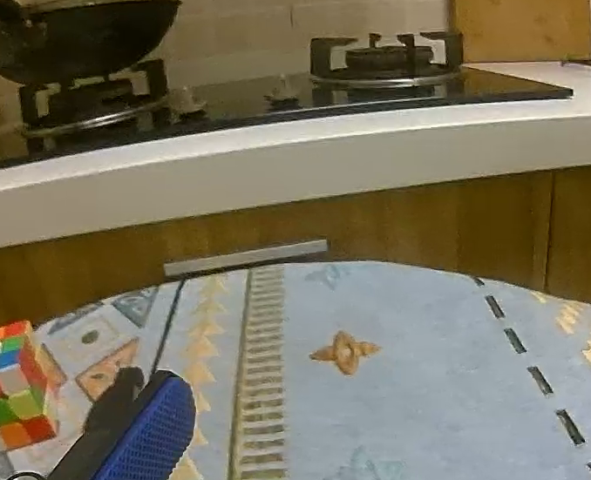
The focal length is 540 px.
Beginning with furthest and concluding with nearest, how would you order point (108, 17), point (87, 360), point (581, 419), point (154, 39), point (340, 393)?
1. point (154, 39)
2. point (108, 17)
3. point (87, 360)
4. point (340, 393)
5. point (581, 419)

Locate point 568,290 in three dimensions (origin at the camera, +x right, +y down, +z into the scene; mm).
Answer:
(294, 57, 529)

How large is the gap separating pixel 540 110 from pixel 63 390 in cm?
47.4

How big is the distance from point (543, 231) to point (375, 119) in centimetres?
20.3

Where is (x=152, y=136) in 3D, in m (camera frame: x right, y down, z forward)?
(-0.141, -0.098, 0.503)

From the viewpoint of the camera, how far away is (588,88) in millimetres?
600

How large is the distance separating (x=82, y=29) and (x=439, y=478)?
58.3cm

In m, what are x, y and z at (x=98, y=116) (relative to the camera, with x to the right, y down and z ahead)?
(-0.254, -0.150, 0.635)

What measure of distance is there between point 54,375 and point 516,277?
1.426 ft

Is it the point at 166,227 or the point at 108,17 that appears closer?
the point at 166,227

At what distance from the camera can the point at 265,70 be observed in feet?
3.17

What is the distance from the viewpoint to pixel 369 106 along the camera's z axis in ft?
1.67

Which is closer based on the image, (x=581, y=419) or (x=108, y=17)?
(x=581, y=419)

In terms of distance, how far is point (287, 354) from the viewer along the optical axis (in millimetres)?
341

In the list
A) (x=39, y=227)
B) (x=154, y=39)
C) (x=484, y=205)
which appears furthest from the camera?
(x=154, y=39)

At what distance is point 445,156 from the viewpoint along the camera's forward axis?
44.2 centimetres

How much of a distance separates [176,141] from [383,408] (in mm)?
312

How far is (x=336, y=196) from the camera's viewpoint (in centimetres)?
45.9

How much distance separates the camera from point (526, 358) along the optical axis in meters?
0.29

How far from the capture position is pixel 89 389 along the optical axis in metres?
0.34

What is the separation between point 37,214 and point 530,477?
410mm

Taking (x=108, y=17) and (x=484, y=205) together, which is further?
(x=108, y=17)

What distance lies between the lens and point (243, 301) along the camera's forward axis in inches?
16.13
